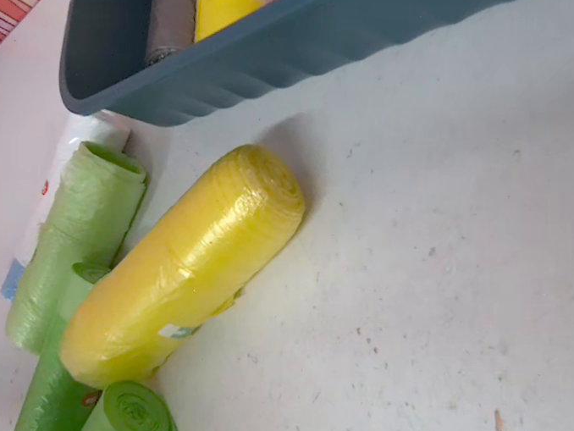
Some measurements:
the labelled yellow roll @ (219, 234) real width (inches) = 2.0
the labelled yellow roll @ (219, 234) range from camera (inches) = 10.3
